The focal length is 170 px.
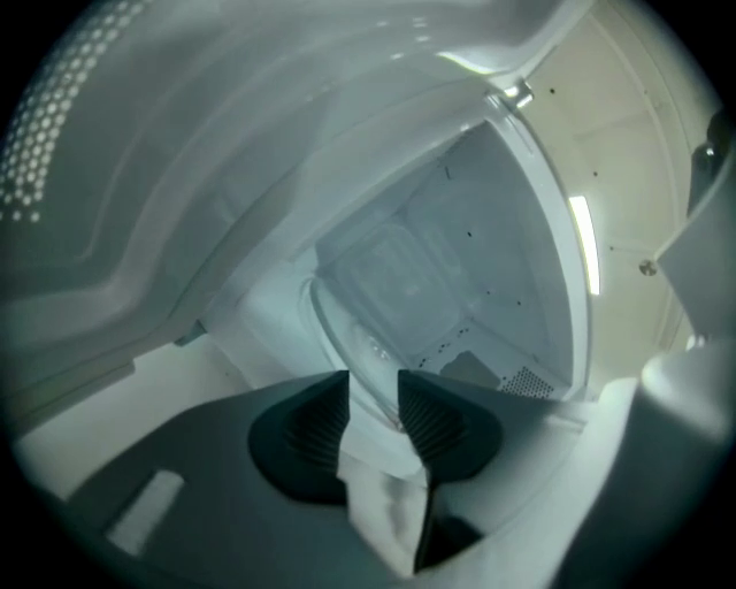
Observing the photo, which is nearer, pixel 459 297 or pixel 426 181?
pixel 426 181

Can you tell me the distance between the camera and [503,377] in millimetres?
203

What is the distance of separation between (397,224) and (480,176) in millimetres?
214

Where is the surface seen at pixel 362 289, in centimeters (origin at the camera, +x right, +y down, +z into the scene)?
(-1.2, 0.4, 34.5)

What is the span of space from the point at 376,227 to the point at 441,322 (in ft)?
0.787

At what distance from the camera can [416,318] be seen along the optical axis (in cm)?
35.3

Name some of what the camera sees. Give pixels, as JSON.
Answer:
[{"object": "plate", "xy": [375, 346]}]

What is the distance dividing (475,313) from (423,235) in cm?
19.2

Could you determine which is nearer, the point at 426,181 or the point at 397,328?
the point at 426,181

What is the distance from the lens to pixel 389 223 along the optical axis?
31.9cm

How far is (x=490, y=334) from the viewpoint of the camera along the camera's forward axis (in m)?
0.278

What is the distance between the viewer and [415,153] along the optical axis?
7.4 centimetres

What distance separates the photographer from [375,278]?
34.3 centimetres

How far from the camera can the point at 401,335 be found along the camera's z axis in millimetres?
358

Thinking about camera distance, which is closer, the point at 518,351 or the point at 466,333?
the point at 518,351

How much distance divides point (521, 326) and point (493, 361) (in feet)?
0.246

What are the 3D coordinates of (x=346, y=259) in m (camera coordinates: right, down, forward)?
(-0.043, -0.055, 0.331)

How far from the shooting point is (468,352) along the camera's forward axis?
0.941 feet
